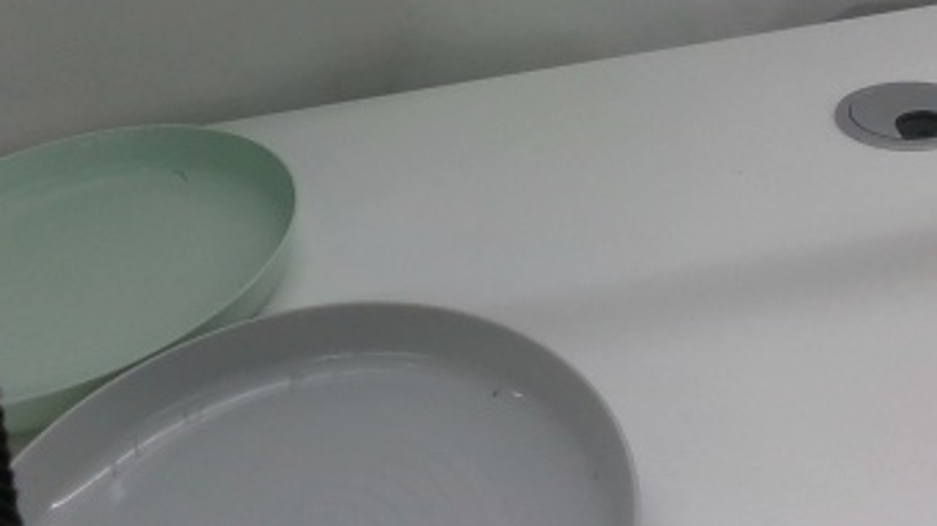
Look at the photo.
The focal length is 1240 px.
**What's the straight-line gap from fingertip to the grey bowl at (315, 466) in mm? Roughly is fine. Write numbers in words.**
two hundred seventy millimetres

